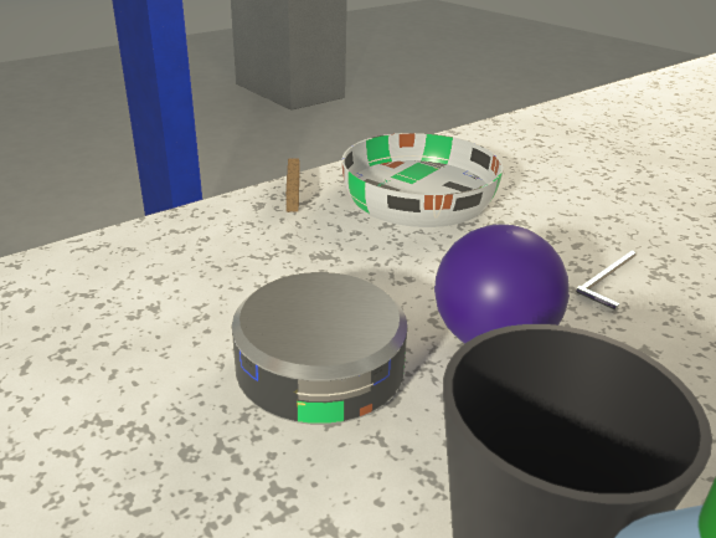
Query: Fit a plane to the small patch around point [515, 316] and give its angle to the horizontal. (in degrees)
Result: 78
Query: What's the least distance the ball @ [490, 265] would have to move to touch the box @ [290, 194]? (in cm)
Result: 15.5
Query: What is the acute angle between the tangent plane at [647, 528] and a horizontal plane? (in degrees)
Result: 57
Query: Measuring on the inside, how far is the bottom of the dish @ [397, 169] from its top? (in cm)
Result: 2.2
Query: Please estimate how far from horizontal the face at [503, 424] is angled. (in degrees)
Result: 81
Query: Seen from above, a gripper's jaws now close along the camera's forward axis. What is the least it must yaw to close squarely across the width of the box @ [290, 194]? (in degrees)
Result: 86
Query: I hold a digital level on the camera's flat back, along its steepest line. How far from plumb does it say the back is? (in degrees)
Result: 32
